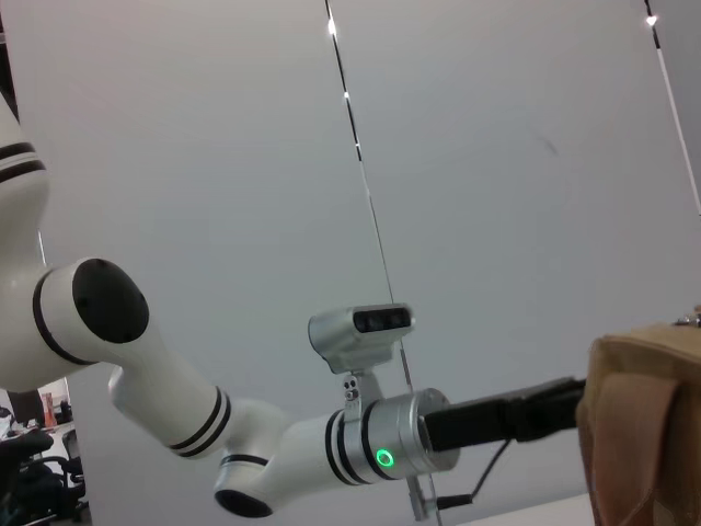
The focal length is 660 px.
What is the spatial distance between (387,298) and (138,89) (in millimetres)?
395

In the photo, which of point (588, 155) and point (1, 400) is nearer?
point (588, 155)

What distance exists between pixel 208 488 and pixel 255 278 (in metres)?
0.252

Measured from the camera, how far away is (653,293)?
0.820 meters

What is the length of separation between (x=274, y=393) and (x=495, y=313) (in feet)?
0.935

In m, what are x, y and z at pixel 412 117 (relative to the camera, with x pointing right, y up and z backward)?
(0.067, 0.182, -0.824)

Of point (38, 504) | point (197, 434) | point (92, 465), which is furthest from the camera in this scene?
point (38, 504)

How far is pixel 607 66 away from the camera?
32.91 inches

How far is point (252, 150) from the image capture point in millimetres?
812

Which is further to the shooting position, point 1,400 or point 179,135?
point 1,400

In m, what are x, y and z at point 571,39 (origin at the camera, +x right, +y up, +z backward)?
(0.266, 0.281, -0.837)

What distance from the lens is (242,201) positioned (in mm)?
807

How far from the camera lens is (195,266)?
79.8cm

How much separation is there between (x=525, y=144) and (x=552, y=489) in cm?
42.1

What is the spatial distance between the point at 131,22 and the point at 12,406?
4062 millimetres

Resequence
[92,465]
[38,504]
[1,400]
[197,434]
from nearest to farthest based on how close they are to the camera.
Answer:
[197,434] → [92,465] → [38,504] → [1,400]

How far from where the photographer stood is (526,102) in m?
0.831

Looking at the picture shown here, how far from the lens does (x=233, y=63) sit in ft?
2.686

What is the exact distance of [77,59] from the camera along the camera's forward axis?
0.810 metres

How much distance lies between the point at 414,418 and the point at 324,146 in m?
0.438

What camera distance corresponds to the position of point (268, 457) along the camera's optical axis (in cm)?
53.7

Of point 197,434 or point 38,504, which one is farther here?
point 38,504

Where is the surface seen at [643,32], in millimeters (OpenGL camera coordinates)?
(357, 291, -839)
